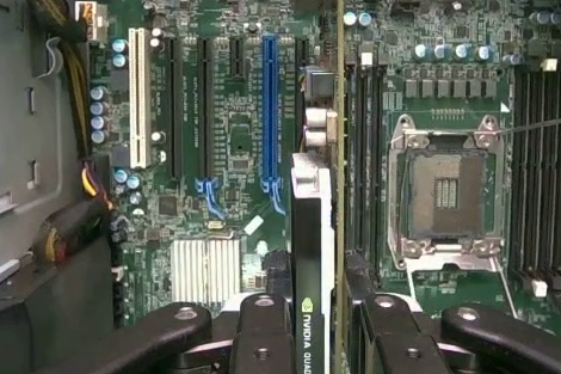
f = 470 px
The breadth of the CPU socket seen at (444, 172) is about 8 cm.
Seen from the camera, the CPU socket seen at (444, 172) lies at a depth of 31 cm.
